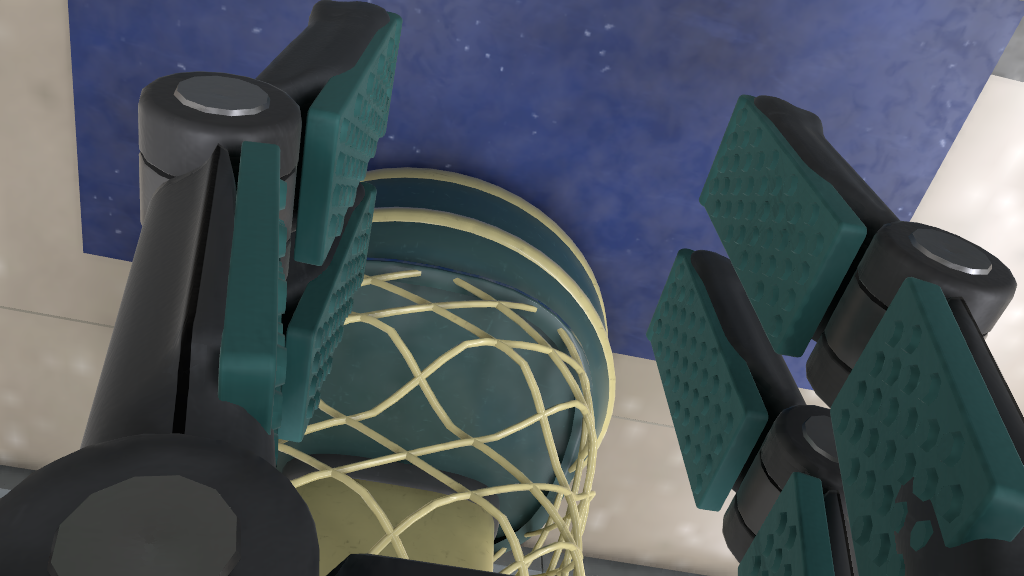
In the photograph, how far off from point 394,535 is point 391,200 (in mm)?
429

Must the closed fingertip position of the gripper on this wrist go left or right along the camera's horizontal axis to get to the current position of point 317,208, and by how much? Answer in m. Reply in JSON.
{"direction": "left", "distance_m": 0.027}

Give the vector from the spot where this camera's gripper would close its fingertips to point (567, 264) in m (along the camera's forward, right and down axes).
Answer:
(0.928, 0.068, -0.023)

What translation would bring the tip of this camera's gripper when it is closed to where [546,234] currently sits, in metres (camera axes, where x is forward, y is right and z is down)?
(0.940, 0.041, -0.063)

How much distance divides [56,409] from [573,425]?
0.879 meters

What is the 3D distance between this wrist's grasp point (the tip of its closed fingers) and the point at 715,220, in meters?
0.030

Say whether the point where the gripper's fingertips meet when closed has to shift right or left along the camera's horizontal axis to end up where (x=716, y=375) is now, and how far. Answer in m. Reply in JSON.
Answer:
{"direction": "right", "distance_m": 0.026}

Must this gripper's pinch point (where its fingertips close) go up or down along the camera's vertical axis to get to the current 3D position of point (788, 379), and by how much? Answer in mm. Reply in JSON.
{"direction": "down", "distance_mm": 22}

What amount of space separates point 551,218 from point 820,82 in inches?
15.40

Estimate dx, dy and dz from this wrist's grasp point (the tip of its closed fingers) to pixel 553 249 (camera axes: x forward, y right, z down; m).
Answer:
(0.921, 0.050, -0.042)

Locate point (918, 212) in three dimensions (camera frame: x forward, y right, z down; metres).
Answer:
(1.130, 0.571, -0.106)

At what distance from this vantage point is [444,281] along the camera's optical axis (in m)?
0.919

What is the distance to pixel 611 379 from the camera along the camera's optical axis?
3.585 feet

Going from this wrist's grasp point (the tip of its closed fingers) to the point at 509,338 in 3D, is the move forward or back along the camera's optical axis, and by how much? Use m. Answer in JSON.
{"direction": "forward", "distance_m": 0.844}

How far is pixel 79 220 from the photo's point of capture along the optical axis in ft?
3.737

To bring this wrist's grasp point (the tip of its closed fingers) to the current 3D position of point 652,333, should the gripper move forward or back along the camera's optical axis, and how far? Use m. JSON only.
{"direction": "forward", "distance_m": 0.026}

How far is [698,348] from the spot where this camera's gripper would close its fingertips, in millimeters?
31

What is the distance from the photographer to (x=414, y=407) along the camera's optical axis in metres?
1.032

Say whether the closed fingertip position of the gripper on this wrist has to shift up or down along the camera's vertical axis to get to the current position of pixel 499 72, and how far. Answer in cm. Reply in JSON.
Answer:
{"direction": "up", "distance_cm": 26.6}

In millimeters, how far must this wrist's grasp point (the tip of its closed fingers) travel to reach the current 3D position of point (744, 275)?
32
